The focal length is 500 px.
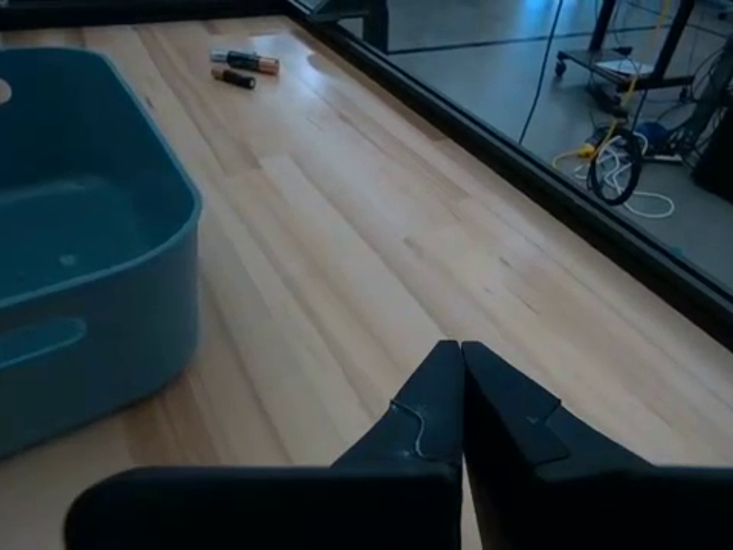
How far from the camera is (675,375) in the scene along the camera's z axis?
0.235 m

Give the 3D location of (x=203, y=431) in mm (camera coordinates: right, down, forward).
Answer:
(-64, 63, 204)

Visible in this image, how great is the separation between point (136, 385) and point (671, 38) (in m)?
3.239

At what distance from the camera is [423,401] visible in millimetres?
76

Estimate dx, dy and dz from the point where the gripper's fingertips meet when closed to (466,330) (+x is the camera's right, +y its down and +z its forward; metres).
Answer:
(0.032, 0.009, 0.143)

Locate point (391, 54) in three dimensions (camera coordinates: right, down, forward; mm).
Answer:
(158, -1343, 3026)

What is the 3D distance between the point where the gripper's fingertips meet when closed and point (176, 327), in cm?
12.3

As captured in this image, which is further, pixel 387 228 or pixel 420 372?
pixel 387 228

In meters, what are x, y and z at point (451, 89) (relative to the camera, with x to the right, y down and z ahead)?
(0.468, -1.017, 2.699)

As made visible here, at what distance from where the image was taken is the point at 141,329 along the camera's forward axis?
0.579ft

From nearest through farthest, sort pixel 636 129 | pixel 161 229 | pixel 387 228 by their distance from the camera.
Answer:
pixel 161 229 → pixel 387 228 → pixel 636 129

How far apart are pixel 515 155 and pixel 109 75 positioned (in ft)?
0.867

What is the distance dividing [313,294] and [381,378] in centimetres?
6.3

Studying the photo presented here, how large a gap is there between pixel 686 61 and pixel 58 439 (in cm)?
357.9

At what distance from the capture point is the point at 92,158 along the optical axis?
315mm

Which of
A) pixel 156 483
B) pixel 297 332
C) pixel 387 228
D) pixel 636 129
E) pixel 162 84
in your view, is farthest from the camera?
pixel 636 129

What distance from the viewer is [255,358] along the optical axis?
233 millimetres

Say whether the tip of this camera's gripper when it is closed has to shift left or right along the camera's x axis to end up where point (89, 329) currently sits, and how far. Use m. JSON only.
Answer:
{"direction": "left", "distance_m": 0.107}

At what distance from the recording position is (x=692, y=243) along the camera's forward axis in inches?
69.48

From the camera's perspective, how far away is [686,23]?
8.434ft

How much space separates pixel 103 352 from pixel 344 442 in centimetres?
9.4

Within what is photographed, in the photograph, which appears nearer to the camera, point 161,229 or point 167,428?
point 167,428

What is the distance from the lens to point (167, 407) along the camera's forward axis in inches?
8.35

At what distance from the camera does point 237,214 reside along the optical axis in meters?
0.316

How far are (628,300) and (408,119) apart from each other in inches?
9.61

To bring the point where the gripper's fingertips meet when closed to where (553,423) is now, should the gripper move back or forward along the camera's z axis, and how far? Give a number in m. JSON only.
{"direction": "back", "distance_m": 0.041}

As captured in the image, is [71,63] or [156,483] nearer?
[156,483]
